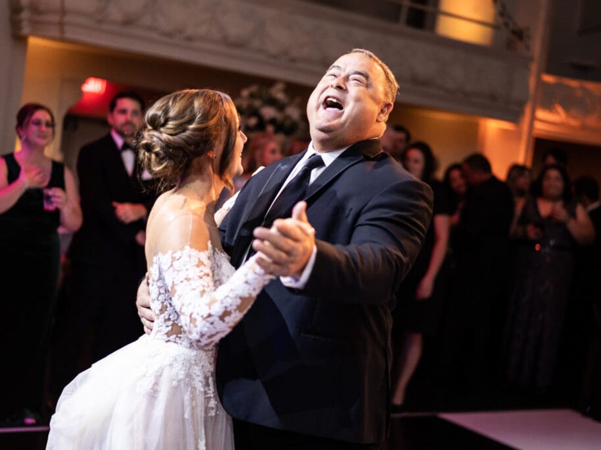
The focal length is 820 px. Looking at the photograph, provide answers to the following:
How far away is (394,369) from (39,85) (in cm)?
348

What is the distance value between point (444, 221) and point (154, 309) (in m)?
3.29

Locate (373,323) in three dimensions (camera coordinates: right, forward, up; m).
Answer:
(0.18, 2.00, -0.24)

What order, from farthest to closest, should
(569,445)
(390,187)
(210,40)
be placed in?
(210,40), (569,445), (390,187)

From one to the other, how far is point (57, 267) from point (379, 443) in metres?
2.62

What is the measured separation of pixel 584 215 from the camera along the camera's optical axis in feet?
20.0

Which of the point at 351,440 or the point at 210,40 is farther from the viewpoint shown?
the point at 210,40

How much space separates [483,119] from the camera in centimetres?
837

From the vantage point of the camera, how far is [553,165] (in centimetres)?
613

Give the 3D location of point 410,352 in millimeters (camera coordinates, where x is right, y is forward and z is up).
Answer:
(704, 5254, -823)

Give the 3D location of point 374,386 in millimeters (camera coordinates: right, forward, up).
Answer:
(181, 2002, -396)

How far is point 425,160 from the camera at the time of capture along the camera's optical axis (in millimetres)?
5118

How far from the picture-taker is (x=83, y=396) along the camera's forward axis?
2.12 meters

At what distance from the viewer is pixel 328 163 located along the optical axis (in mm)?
2102

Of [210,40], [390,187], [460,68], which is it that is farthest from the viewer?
[460,68]

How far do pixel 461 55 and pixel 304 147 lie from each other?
254cm

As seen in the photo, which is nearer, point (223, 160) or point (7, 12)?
point (223, 160)

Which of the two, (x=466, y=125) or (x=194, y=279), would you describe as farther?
(x=466, y=125)

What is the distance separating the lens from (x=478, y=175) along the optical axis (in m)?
6.15

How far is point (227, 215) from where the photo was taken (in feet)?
7.60

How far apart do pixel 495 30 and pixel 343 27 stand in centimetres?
214

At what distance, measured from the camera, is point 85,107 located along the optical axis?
795cm

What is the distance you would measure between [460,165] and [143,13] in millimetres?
2811
